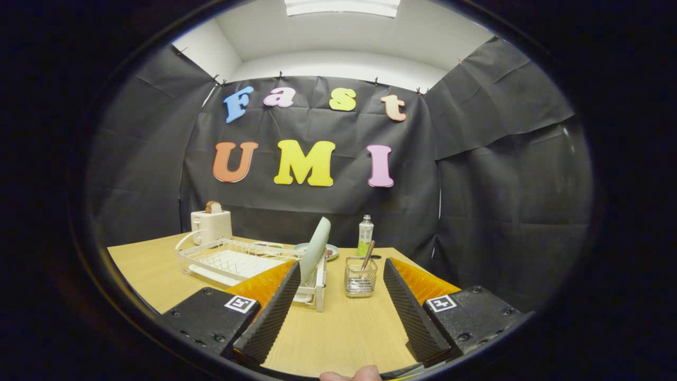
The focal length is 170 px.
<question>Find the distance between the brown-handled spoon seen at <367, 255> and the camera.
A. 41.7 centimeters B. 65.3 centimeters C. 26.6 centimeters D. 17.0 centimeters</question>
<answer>A</answer>
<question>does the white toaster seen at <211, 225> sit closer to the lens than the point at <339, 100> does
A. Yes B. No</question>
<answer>A</answer>
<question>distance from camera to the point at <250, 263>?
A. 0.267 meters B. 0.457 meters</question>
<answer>B</answer>
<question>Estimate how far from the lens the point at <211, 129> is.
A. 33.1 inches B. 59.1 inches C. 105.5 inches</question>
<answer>A</answer>
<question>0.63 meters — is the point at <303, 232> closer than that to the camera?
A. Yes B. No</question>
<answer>B</answer>
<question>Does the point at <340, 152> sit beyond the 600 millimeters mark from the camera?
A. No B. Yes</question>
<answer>B</answer>
